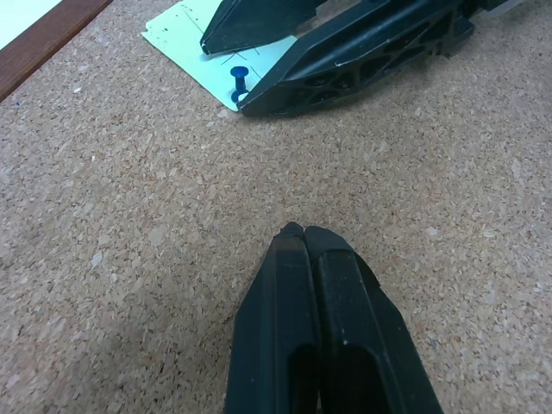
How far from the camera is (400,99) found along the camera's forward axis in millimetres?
138

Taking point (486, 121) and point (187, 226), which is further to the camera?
point (486, 121)

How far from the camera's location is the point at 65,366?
86mm

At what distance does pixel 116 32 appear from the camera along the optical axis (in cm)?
15.0

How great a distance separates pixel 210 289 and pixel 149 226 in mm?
29

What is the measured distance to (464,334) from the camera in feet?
0.312

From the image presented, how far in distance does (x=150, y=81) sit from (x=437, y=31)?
4.36 inches

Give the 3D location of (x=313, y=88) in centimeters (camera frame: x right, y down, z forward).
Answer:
(1.3, -4.3, 11.9)

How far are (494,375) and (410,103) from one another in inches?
3.96

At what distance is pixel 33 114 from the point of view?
125 millimetres

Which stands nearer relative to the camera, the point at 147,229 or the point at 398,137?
the point at 147,229

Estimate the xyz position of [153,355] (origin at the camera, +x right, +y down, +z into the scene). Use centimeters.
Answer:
(-3.2, 3.9, 8.8)

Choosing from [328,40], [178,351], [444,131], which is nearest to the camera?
[178,351]

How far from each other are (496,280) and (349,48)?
0.288 ft

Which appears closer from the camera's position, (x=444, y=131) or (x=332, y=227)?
(x=332, y=227)

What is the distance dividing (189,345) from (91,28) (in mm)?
145

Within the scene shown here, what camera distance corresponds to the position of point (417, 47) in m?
0.122

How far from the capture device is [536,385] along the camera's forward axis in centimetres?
9.0

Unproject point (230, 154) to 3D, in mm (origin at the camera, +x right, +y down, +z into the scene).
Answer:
(-16, -19, 121)

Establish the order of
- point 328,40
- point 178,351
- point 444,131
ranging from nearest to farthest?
point 178,351
point 328,40
point 444,131

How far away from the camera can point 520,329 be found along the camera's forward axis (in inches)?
3.79

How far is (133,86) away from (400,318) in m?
0.128

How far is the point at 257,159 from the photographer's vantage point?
0.120 meters
